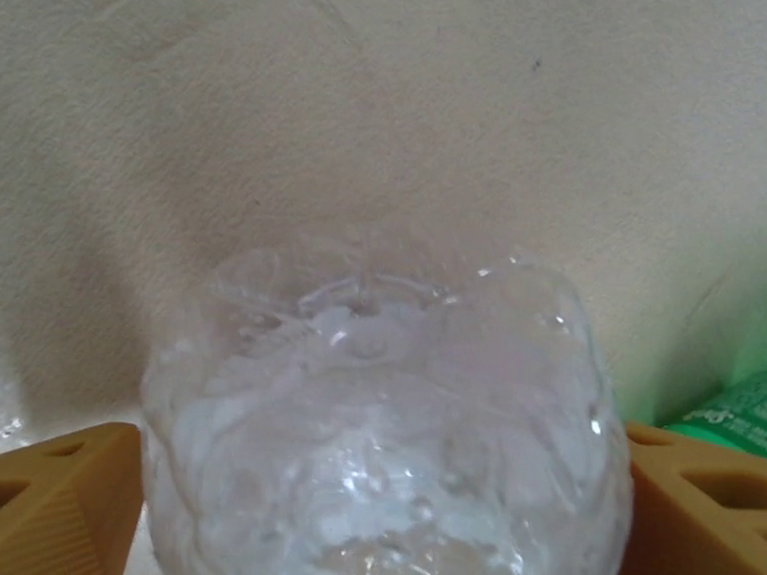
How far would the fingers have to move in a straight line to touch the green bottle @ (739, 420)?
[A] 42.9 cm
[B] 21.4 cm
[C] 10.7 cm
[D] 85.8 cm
C
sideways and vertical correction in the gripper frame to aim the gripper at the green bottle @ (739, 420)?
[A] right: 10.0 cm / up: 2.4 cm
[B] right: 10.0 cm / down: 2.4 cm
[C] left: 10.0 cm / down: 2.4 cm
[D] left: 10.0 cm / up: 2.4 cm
B
